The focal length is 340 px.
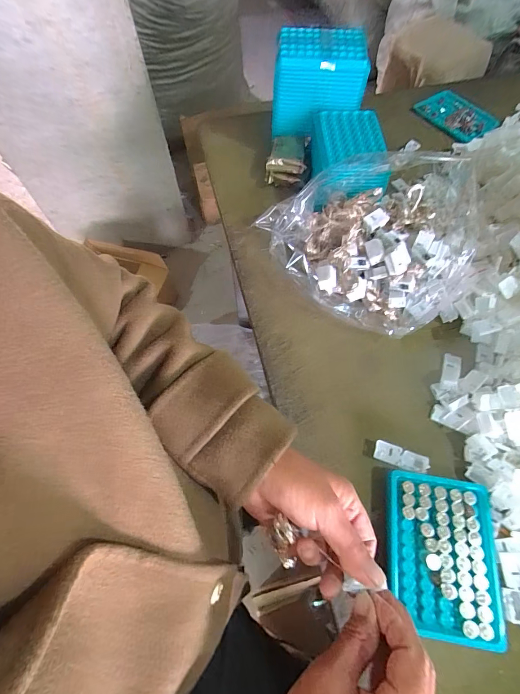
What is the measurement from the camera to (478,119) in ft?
1.887

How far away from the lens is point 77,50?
2.366 ft

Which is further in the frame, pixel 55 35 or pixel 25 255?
pixel 55 35

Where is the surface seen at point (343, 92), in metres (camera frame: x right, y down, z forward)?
(0.115, -0.349, 0.461)

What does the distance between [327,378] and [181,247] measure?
43.77 inches

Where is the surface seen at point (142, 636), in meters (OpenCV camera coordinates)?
(-0.067, 0.164, 0.190)

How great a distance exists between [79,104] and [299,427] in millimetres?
941

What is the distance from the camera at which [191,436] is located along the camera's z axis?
260 millimetres

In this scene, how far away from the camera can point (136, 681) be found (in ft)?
0.605

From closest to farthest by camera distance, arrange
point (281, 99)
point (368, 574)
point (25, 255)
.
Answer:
point (25, 255) < point (368, 574) < point (281, 99)

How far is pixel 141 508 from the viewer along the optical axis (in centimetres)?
19.5

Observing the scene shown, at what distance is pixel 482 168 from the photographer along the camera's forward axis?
48.1cm

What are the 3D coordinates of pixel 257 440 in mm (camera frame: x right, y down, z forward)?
(-2, 71, 257)

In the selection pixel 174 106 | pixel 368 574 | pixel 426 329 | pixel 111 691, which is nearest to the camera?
pixel 111 691

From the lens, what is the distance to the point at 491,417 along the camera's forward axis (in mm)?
349

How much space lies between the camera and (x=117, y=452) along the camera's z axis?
0.185m

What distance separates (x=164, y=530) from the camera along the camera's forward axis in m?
0.201

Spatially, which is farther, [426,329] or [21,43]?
[21,43]

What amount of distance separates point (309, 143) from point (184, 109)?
105.3 centimetres

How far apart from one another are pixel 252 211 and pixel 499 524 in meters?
0.491

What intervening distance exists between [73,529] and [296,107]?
0.554 meters

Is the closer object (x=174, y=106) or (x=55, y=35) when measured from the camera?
(x=55, y=35)

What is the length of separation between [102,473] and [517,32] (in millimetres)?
1847
